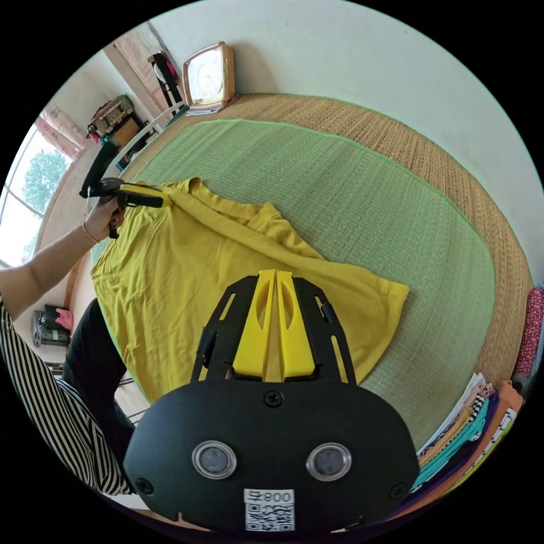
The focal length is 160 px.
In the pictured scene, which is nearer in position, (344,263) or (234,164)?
(344,263)

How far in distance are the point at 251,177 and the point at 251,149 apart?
107 millimetres

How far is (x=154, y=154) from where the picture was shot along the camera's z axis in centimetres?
44.0

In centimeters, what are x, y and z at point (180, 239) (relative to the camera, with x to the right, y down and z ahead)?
(-18.3, -6.9, 27.4)

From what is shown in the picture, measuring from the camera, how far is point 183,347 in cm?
22.3

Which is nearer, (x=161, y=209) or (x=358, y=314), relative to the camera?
(x=358, y=314)

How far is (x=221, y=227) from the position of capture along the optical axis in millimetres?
256

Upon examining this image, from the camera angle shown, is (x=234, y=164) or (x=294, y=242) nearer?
(x=294, y=242)

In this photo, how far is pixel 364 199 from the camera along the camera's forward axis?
22.9cm

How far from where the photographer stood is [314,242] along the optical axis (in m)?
0.230

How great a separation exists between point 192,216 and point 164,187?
0.617 feet

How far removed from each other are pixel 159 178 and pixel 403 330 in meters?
0.692

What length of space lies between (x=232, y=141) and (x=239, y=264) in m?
0.365

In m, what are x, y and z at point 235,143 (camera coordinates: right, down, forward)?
(-0.105, -0.351, 0.330)

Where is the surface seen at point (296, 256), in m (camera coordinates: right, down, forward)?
(0.029, -0.027, 0.218)

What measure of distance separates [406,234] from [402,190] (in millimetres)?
101

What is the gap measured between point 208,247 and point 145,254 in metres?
0.181

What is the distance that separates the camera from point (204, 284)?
23.9 centimetres

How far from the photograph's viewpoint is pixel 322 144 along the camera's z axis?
0.899 feet

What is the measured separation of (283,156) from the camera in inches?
11.17

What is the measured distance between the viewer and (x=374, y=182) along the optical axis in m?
0.232
